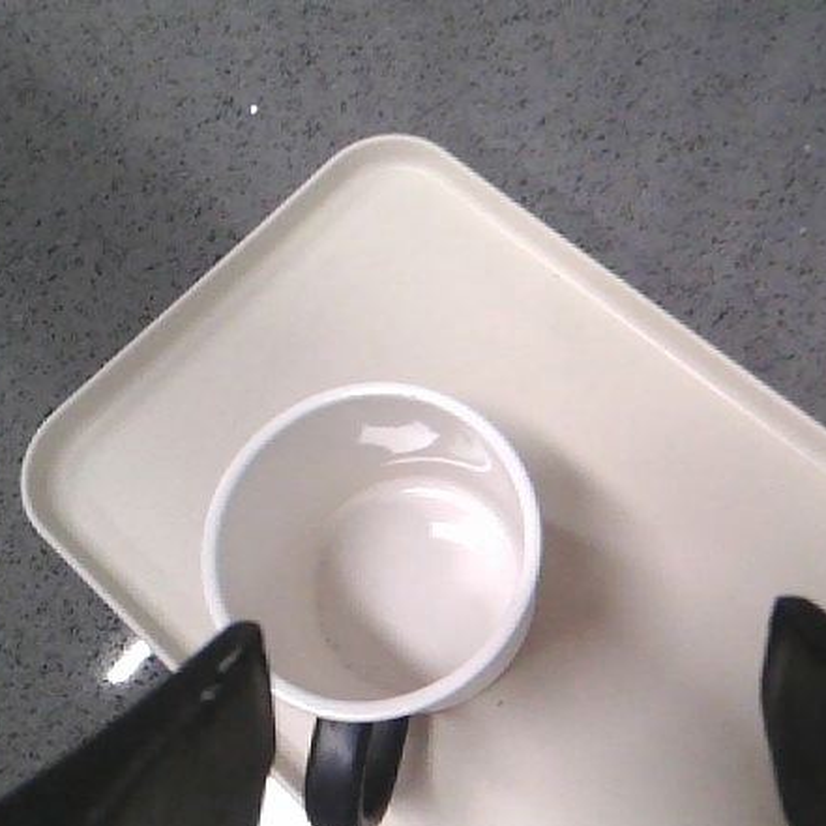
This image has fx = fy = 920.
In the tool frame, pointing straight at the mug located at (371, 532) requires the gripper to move down.
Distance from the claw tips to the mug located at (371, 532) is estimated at 237 mm.
